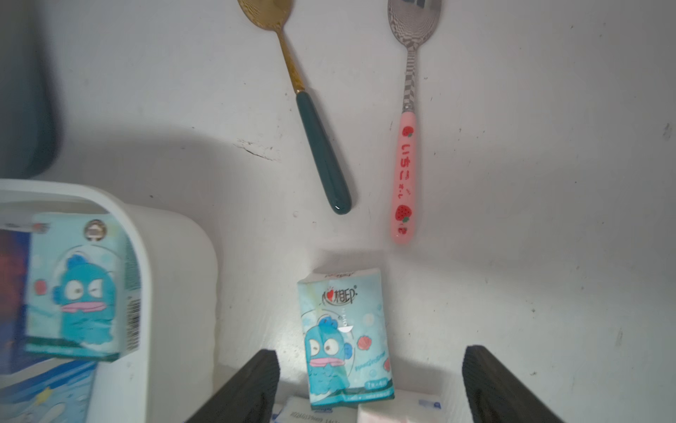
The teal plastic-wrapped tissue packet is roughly 5.1 centimetres across.
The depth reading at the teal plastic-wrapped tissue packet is 14.5 centimetres.
